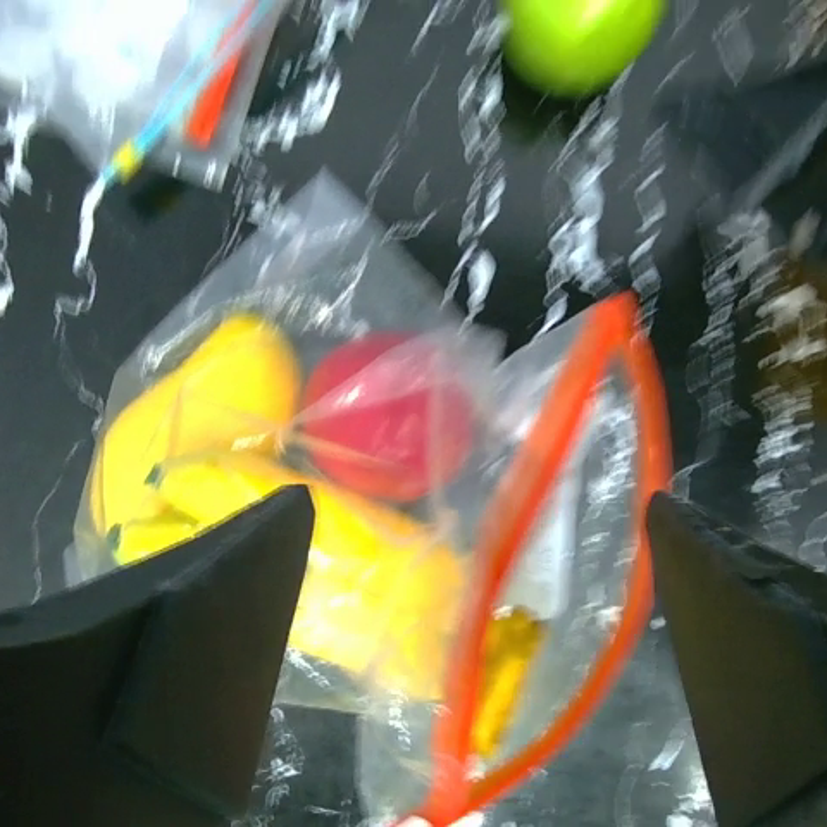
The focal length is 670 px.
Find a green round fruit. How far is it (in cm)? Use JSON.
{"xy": [567, 47], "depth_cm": 31.8}
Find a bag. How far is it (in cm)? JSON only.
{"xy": [93, 68], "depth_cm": 31.9}
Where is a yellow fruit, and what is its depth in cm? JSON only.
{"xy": [231, 395], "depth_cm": 28.0}
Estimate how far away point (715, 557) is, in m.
0.107
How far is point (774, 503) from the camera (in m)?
0.375
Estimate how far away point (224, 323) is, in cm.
30.6
